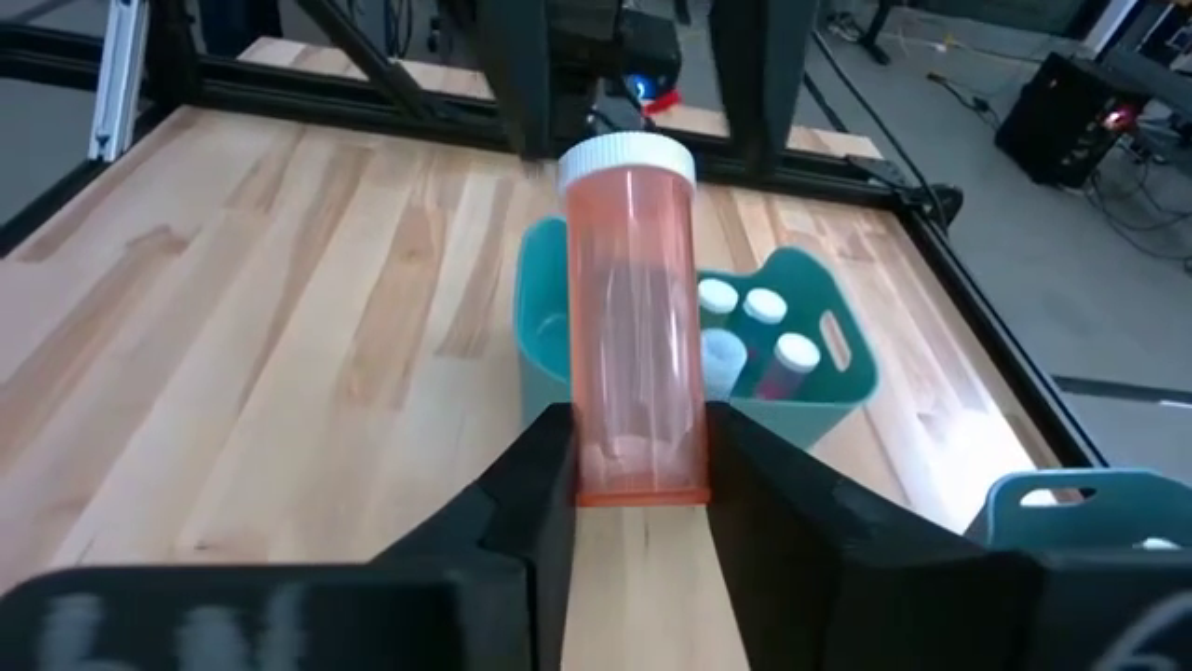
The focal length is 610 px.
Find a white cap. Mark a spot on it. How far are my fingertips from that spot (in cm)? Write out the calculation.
Where the fingertips would meet: at (651, 434), depth ≈ 10.9 cm
White cap: at (615, 150), depth ≈ 10.8 cm
Forward = object depth - fingertip depth = 10.8 - 10.9 = -0.1 cm
Right of the fingertips ≈ -0.6 cm
Down from the fingertips ≈ -5.1 cm
Total distance = √(forward² + right² + down²) = √((-0.1)² + (-0.6)² + (-5.1)²) = 5.1 cm
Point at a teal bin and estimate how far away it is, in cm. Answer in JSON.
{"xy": [839, 388], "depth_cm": 35.3}
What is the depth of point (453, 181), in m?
0.543
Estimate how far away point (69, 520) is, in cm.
27.8
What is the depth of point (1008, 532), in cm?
32.0
